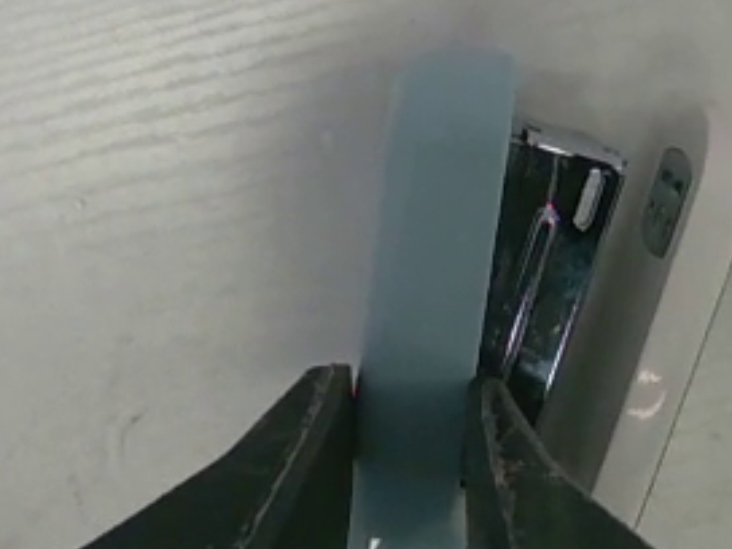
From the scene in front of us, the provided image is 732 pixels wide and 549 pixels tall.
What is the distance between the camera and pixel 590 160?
14.6cm

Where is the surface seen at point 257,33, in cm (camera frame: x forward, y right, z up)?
(16.1, -1.6, 3.6)

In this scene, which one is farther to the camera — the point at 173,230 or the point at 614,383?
the point at 173,230

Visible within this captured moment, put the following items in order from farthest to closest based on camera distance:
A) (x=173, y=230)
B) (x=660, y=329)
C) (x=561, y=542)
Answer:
(x=173, y=230) → (x=660, y=329) → (x=561, y=542)

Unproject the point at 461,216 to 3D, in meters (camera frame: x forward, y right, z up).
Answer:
(0.135, 0.012, 0.007)

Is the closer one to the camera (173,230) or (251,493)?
(251,493)

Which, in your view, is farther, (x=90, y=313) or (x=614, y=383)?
(x=90, y=313)

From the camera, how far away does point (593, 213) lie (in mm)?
147

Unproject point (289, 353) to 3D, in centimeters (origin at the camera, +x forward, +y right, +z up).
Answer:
(17.4, -1.2, -1.3)

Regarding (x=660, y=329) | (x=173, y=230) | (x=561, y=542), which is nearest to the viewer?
(x=561, y=542)

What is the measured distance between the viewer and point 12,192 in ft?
0.555

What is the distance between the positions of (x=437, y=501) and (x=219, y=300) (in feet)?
0.275

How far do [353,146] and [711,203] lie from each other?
55mm

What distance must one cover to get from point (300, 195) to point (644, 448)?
0.065 meters

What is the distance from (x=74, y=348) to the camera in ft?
0.577

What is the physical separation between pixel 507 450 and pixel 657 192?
0.186ft

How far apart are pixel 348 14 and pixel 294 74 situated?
0.012 m

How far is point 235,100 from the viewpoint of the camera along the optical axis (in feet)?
0.536

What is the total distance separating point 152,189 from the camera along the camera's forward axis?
16.8 cm

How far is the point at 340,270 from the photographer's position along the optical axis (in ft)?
0.557

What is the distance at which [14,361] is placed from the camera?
6.97 inches

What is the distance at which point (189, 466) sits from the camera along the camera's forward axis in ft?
0.593

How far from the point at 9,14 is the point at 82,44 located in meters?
0.011
